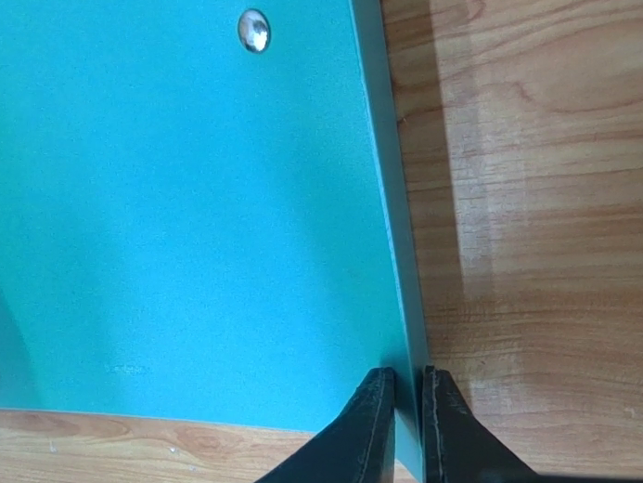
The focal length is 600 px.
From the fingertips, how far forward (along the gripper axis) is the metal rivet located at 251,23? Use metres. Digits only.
0.053
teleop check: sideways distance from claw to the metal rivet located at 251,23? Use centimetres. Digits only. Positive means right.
-3.4
